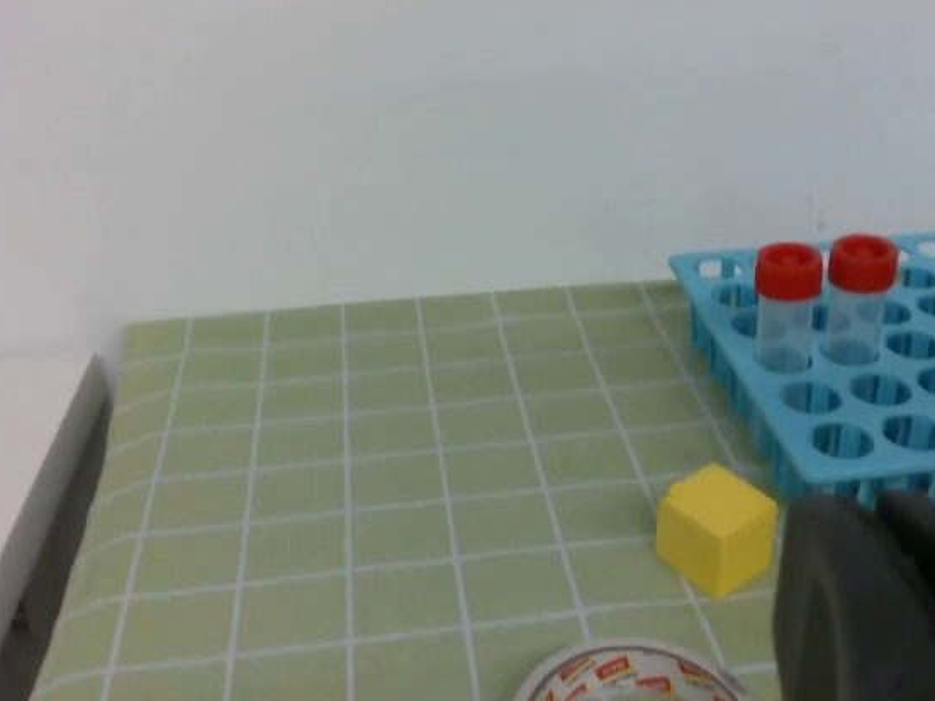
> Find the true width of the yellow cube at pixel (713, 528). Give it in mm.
56 mm
